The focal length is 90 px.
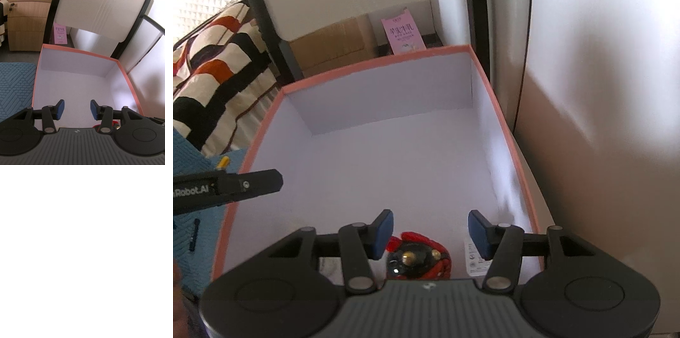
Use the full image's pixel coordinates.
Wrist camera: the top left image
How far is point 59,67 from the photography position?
35.1cm

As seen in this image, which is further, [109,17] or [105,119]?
[109,17]

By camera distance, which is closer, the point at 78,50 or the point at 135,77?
the point at 78,50

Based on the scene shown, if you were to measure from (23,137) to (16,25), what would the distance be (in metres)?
0.916

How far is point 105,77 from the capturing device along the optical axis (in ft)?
1.467

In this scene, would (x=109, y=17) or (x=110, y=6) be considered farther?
(x=109, y=17)

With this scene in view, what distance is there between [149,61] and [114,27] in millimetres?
188

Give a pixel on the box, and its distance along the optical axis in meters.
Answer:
(126, 76), 0.333 meters

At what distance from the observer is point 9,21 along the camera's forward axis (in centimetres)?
49.3

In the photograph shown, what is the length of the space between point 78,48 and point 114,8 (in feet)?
2.565

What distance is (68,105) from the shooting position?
306 mm

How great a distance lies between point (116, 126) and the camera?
8.81 inches

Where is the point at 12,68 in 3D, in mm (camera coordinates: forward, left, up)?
(290, 273, 53)

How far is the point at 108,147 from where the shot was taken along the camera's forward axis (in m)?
0.044

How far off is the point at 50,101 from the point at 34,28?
0.738m

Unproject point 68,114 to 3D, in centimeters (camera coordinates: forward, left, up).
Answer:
(28.7, 4.5, -10.3)

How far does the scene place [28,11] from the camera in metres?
0.508

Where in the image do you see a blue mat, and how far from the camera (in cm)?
(1, 89), 23.4 cm

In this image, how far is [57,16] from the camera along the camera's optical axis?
22.4 cm
